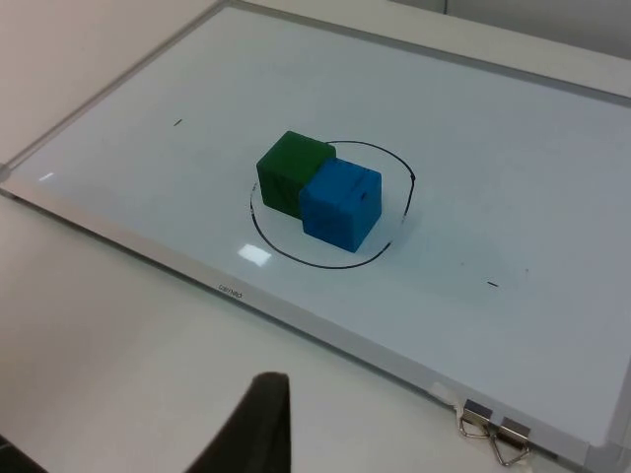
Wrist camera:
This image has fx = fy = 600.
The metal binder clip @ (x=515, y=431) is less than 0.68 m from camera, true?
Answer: Yes
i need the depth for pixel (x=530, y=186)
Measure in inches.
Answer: About 20.9 in
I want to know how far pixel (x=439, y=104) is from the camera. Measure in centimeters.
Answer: About 61.5 cm
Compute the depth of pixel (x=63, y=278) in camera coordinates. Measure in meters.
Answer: About 0.506 m
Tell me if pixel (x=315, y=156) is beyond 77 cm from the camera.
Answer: No
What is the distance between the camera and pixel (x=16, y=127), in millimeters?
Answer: About 646 mm
